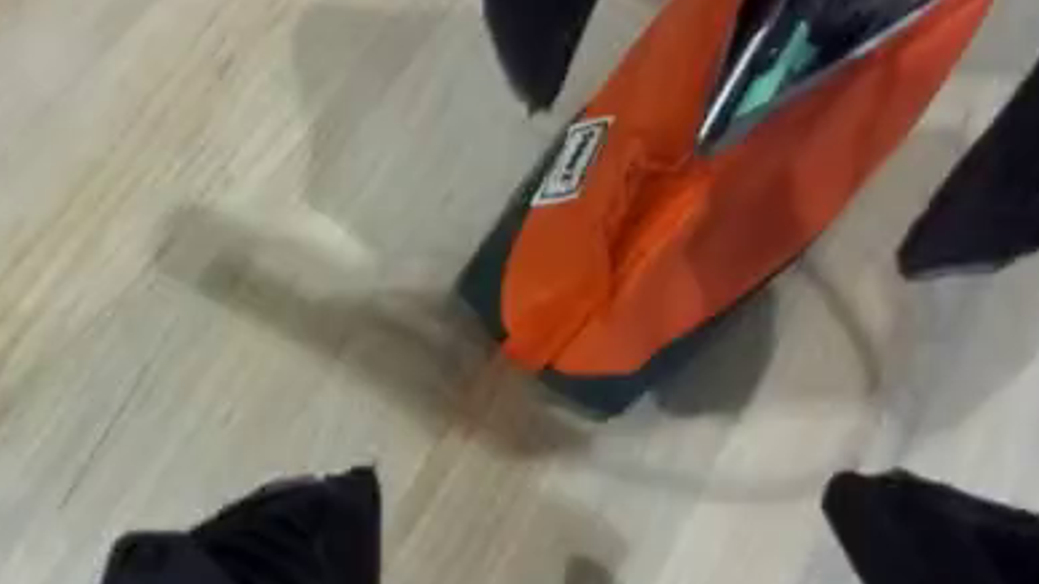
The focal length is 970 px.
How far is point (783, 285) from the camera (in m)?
0.39
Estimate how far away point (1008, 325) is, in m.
0.40
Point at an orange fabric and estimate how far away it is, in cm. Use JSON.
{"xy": [681, 226], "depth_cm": 28.4}
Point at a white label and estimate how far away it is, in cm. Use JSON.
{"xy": [563, 183], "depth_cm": 33.5}
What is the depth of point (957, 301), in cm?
40.3
